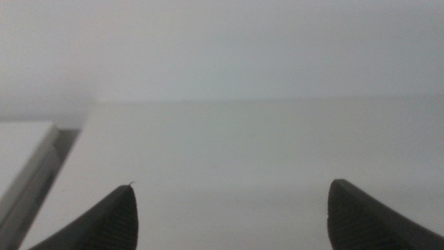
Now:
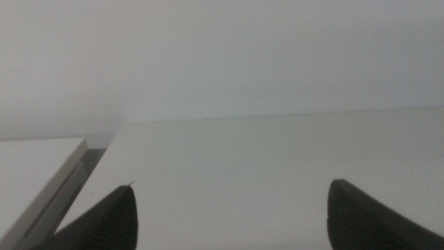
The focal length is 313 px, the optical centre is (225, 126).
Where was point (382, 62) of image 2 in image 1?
[371, 50]
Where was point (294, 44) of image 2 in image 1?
[282, 29]
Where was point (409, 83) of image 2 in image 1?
[395, 72]
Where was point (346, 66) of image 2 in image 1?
[334, 53]
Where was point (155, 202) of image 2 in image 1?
hidden
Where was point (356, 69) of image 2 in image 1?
[344, 57]
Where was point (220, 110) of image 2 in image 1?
[203, 94]
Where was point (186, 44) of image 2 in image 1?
[167, 24]
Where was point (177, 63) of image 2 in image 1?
[158, 44]
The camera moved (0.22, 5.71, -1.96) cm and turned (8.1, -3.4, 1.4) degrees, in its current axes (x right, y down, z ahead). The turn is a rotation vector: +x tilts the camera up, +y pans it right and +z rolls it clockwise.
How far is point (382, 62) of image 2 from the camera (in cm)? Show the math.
Same point in image 1: (371, 50)
Lens distortion: small
Without the rotation = (371, 50) rotated by (-8.1, 3.4, -1.4) degrees = (389, 90)
Disparity in y = 90 - 62 = 28 px
Pixels from centre = 90 - 126 = -36 px
Depth = (focal length * move down - pixels from centre * move ahead) / disparity = (313 * 5.71 - (-36) * (-1.96)) / 28 = (1787.23 - 70.56) / 28 = 1716.67 / 28 = 61.3 cm
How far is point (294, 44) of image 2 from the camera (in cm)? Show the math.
Same point in image 1: (282, 29)
Lens distortion: small
Without the rotation = (282, 29) rotated by (-8.1, 3.4, -1.4) degrees = (297, 73)
Disparity in y = 73 - 44 = 29 px
Pixels from centre = 73 - 126 = -53 px
Depth = (focal length * move down - pixels from centre * move ahead) / disparity = (313 * 5.71 - (-53) * (-1.96)) / 29 = (1787.23 - 103.88) / 29 = 1683.35 / 29 = 58.0 cm
